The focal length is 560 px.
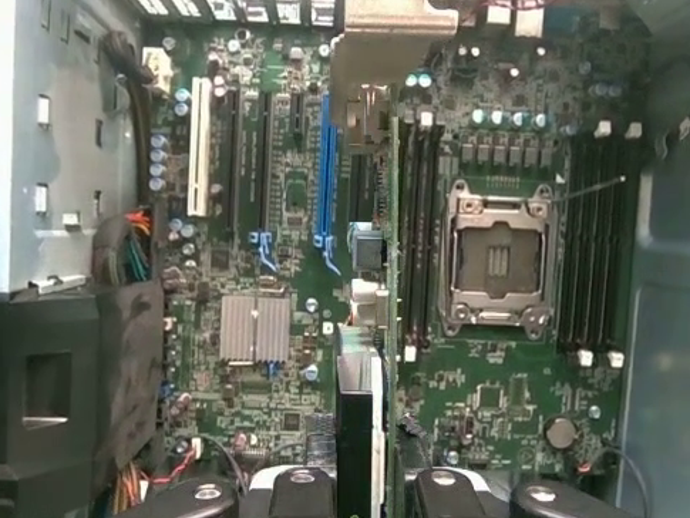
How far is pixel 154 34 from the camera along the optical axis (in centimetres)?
35.4

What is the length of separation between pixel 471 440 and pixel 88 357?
24.8cm

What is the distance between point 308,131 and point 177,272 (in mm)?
125

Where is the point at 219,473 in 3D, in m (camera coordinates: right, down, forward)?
(-0.084, 0.144, 0.373)

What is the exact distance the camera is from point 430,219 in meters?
0.366

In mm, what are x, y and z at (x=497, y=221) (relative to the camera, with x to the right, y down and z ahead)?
(99, -25, 367)

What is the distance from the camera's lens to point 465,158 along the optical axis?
1.198 feet

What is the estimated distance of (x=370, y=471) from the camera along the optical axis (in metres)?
0.124

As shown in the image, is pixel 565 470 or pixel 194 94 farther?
pixel 565 470

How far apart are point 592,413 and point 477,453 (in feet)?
0.271

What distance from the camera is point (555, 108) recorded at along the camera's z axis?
0.367m

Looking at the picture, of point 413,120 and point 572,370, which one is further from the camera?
point 572,370

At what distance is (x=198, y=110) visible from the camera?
0.348m

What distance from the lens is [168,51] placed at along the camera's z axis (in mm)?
356

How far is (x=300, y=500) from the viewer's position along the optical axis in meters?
0.097

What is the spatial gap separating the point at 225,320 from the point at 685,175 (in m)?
0.293

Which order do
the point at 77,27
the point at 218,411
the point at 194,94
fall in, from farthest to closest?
the point at 218,411 > the point at 194,94 > the point at 77,27
